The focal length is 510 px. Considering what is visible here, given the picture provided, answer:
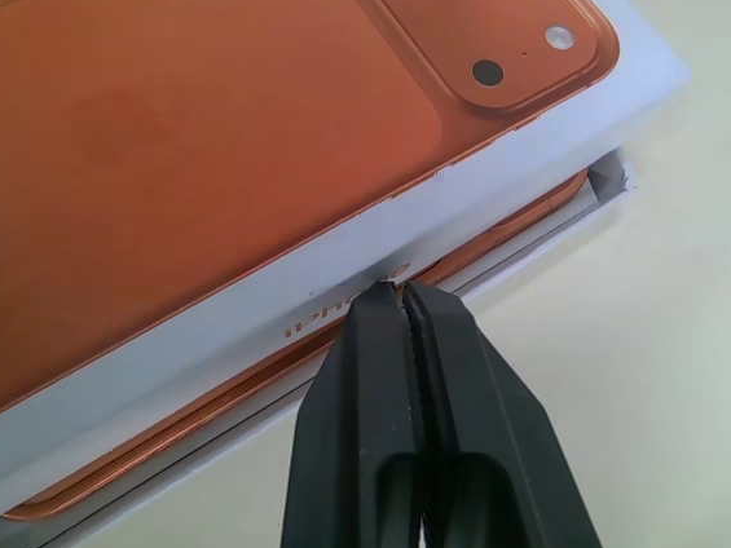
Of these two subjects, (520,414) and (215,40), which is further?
(215,40)

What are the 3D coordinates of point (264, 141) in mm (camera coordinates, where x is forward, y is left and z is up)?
(94, 19, 25)

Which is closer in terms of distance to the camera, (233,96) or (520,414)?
(520,414)

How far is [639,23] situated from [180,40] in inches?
3.77

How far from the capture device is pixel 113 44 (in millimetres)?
96

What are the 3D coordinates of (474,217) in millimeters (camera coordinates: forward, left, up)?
(98, -21, 11)

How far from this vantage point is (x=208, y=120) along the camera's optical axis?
9.4 centimetres

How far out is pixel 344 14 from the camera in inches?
4.07

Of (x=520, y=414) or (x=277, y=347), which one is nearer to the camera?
(x=520, y=414)

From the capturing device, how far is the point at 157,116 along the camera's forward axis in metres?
0.09

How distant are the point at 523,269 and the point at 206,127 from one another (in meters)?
0.09

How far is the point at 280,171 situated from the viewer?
0.303ft

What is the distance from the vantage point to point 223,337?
3.24 inches

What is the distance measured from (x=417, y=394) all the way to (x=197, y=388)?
4.1 centimetres

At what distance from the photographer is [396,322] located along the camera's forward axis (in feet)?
0.26

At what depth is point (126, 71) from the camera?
0.309 feet
